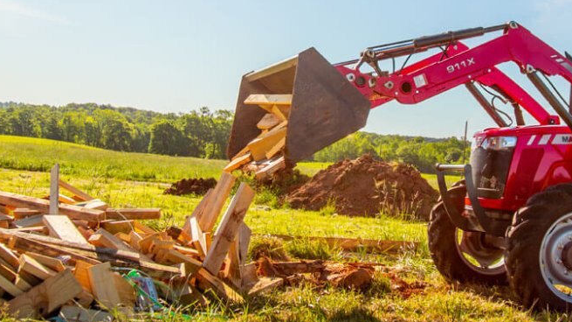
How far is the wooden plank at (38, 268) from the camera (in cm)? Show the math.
Endpoints: (19, 255), (58, 272)
Real size ≈ 28.7 cm
Apparent size = √((58 - 19)² + (272 - 255)²) = 43 px
Focal length ≈ 760 px
Distance = focal length · real size / apparent size = 760 · 28.7 / 43 = 507.3 cm
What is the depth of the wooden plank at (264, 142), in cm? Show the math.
Endpoints: (237, 153), (283, 153)
Real size ≈ 35.6 cm
Apparent size = 283 - 237 = 46 px
Distance = focal length · real size / apparent size = 760 · 35.6 / 46 = 588.2 cm
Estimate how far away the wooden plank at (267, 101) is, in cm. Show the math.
Endpoints: (243, 100), (292, 100)
Real size ≈ 39.2 cm
Apparent size = 292 - 243 = 49 px
Distance = focal length · real size / apparent size = 760 · 39.2 / 49 = 608.0 cm
